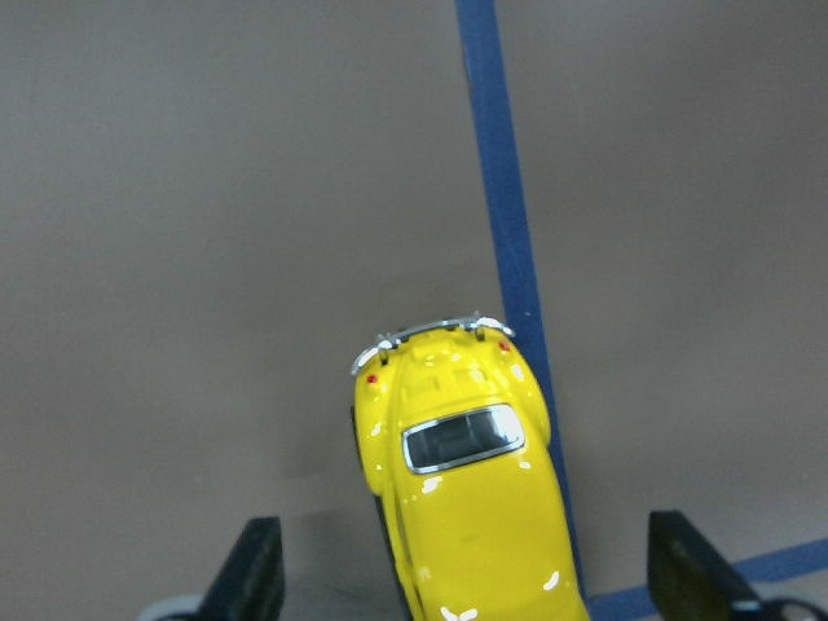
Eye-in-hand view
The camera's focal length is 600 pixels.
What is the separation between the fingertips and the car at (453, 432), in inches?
1.7 in.
